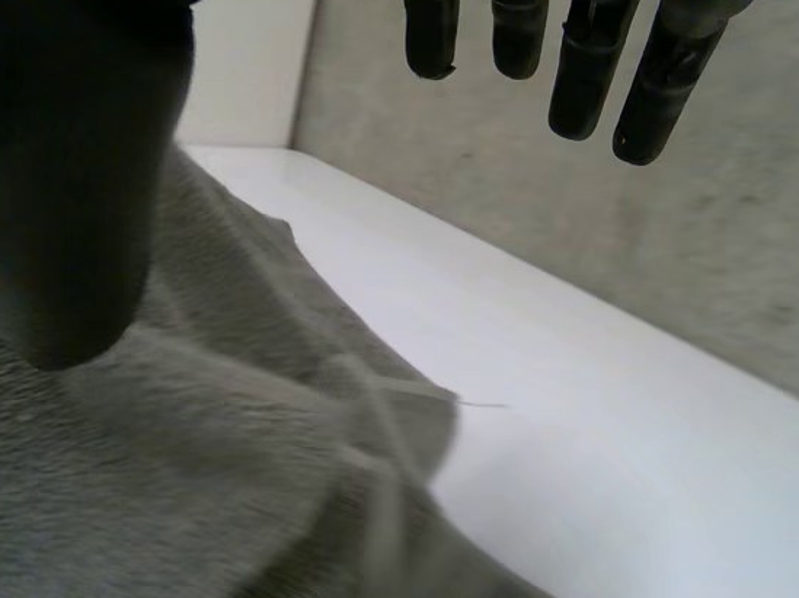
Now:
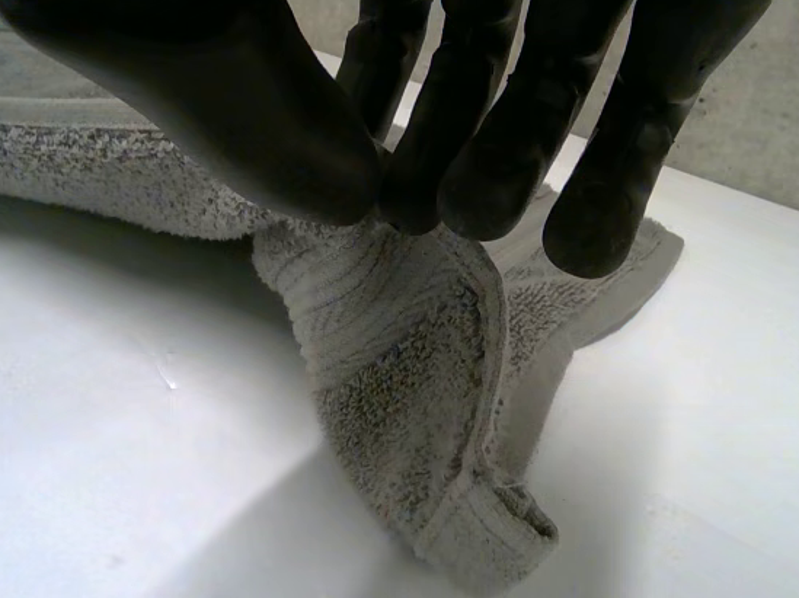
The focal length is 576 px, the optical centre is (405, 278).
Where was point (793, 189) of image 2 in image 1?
out of view
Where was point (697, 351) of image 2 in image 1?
out of view
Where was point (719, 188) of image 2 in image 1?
out of view
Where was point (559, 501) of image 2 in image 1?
out of view
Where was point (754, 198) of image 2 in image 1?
out of view
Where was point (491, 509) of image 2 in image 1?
out of view
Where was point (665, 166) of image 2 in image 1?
[740, 371]
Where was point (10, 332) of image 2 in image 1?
out of view
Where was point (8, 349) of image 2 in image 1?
out of view
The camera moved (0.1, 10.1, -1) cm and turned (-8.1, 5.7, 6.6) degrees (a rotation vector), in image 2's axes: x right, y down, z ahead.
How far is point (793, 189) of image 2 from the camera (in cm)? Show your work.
Match in image 1: out of view, so can't triangulate
Depth by eye ≈ 59.8 cm
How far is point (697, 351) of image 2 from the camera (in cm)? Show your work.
Match in image 1: out of view, so can't triangulate
Depth by eye ≈ 28.2 cm
